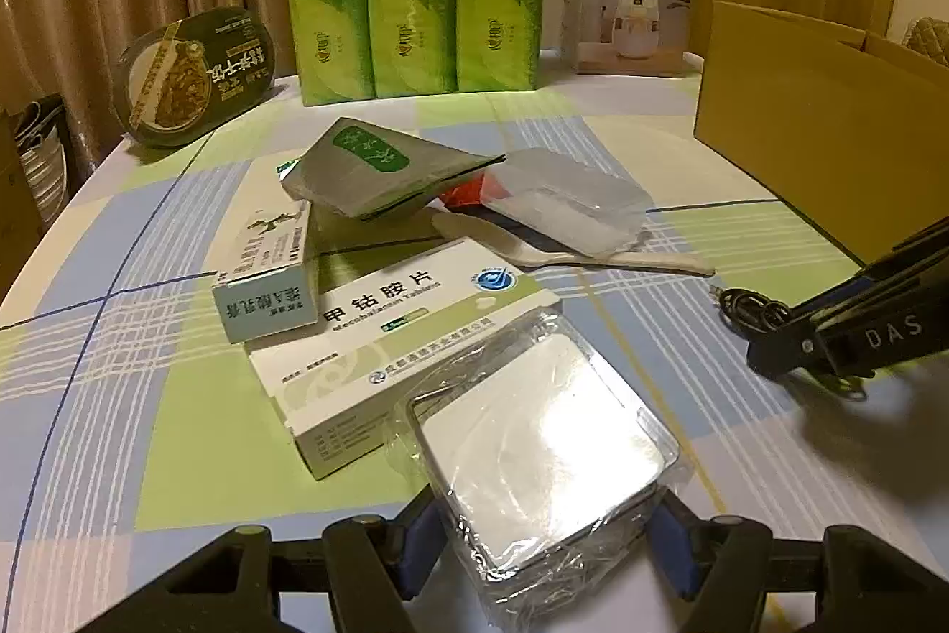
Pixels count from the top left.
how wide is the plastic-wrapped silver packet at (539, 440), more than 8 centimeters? No.
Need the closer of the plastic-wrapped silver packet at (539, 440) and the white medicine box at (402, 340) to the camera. The plastic-wrapped silver packet.
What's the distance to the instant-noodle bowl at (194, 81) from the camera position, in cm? ~39.6 centimeters.
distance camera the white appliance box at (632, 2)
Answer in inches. ~19.8 inches.
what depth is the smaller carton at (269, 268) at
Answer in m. ~0.180 meters.
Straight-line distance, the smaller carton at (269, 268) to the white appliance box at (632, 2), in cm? ~53.4 centimeters.
